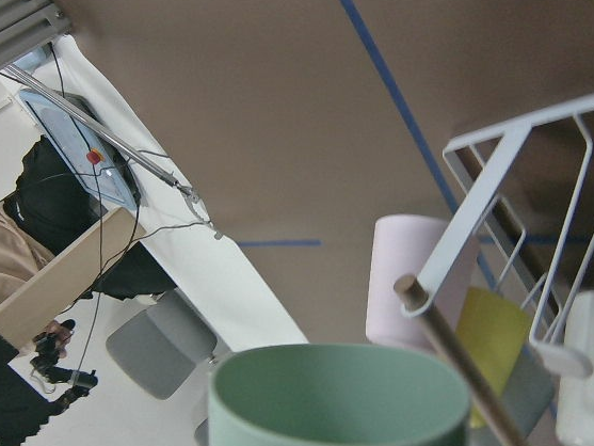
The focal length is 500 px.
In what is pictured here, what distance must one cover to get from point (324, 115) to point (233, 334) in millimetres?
1102

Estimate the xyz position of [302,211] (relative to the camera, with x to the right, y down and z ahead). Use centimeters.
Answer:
(0.6, -1.4, 60.1)

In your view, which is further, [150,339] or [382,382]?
[150,339]

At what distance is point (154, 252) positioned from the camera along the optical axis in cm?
139.2

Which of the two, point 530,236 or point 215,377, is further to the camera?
point 530,236

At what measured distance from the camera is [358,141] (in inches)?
18.18

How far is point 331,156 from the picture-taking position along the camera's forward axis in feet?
1.641

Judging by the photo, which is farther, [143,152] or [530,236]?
[143,152]

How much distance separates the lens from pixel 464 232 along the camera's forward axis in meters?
0.290

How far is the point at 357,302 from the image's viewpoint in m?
0.671

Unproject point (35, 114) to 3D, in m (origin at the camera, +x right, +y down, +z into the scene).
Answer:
(-0.586, -0.243, 1.104)

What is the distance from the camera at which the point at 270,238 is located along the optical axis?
2.286ft

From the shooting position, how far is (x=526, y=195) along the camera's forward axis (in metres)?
0.395

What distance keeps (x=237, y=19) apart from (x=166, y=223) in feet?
2.628

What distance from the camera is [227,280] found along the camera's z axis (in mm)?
1195

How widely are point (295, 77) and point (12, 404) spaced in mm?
1050

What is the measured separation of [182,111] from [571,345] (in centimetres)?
47.7

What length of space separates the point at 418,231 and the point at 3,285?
1460mm

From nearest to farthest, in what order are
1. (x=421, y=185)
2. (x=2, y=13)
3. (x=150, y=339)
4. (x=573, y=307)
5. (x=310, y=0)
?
(x=573, y=307), (x=310, y=0), (x=421, y=185), (x=2, y=13), (x=150, y=339)

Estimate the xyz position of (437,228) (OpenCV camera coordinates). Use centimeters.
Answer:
(9.4, 0.4, 33.2)

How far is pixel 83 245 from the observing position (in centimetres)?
122.4

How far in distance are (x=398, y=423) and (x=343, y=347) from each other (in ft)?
0.095

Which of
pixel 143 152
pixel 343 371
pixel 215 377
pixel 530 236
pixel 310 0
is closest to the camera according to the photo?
pixel 215 377
